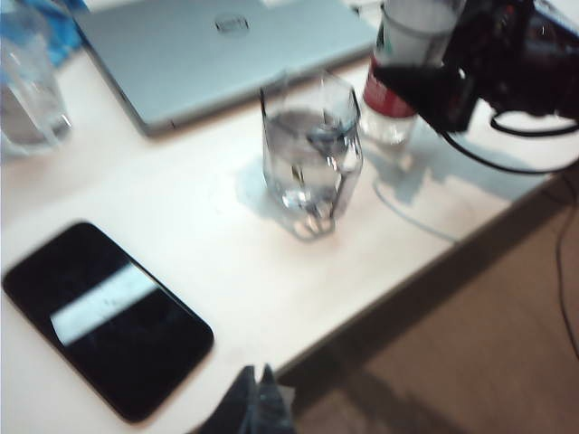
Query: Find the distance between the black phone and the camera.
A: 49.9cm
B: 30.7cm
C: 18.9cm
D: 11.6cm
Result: B: 30.7cm
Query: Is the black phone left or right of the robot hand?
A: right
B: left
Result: B: left
